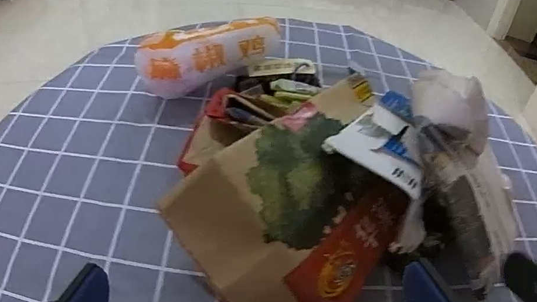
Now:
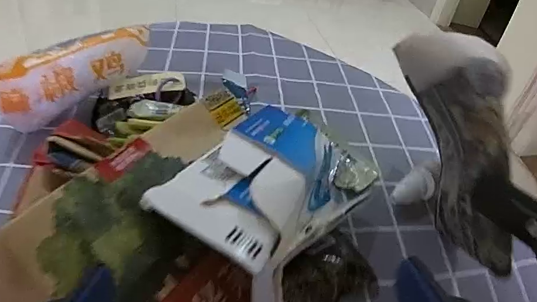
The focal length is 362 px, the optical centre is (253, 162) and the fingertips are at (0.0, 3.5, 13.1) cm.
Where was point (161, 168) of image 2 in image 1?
[327, 126]
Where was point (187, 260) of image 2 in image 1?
[352, 196]
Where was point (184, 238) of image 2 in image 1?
[352, 178]
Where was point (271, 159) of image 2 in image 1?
[408, 125]
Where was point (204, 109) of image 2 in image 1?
[347, 87]
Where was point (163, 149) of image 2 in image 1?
[327, 112]
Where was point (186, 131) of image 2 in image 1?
[338, 101]
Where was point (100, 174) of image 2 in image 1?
[285, 124]
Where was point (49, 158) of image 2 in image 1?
[226, 112]
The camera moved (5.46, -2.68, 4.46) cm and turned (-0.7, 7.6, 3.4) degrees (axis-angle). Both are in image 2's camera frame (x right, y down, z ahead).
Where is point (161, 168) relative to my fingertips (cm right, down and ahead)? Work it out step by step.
In image 1: (327, 126)
Lens distortion: small
Without the rotation = (327, 126) rotated by (0.7, -7.6, -3.4) degrees = (276, 119)
Disparity in x = 276 − 161 = 115 px
Pixels from centre = 276 − 253 = 23 px
Depth = (focal length × move right − pixels from centre × move ahead) ÷ disparity = (362 × 5.46 − 23 × 4.46) ÷ 115 = (1976.52 − 102.58) ÷ 115 = 1873.94 ÷ 115 = 16.3 cm
Right of the camera ≈ -4.3 cm
Down from the camera ≈ 0.3 cm
Offset = (right, down, depth) − fingertips = (-4.3, 0.3, 16.3) − (0.0, 3.5, 13.1) = (-4.3, -3.2, 3.2) cm
Between the fingers? no
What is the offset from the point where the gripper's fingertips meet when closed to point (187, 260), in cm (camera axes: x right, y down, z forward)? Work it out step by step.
In image 1: (352, 196)
Lens distortion: small
Without the rotation = (352, 196) rotated by (0.7, -7.6, -3.4) degrees = (304, 186)
Disparity in x = 304 − 187 = 117 px
Pixels from centre = 304 − 253 = 51 px
Depth = (focal length × move right − pixels from centre × move ahead) ÷ disparity = (362 × 5.46 − 51 × 4.46) ÷ 117 = (1976.52 − 227.46) ÷ 117 = 1749.06 ÷ 117 = 14.9 cm
Right of the camera ≈ -2.8 cm
Down from the camera ≈ 4.2 cm
Offset = (right, down, depth) − fingertips = (-2.8, 4.2, 14.9) − (0.0, 3.5, 13.1) = (-2.8, 0.7, 1.8) cm
Between the fingers? no
